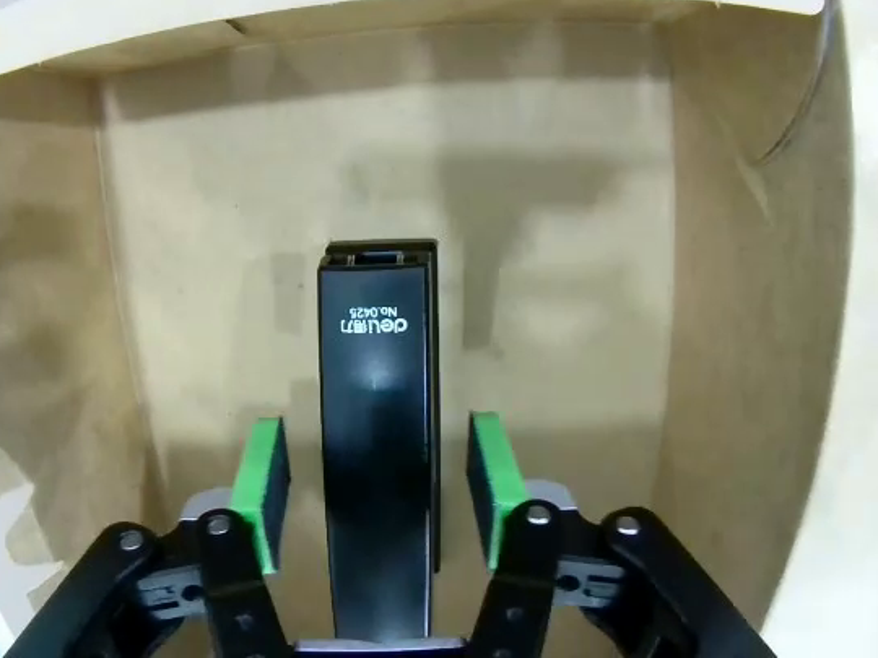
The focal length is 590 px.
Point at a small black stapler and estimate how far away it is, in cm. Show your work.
Position in the image: (378, 415)
Opposite edges: (322, 441), (439, 439)
Span in pixels = √((439 − 322)² + (441 − 439)²) = 117 px
True span ≈ 2.6 cm
Distance from the camera = focal length × true span / span in pixels = 590 × 2.6 / 117 = 13.1 cm
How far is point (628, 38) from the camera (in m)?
0.15
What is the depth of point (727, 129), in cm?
12.6
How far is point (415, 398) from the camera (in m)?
0.13
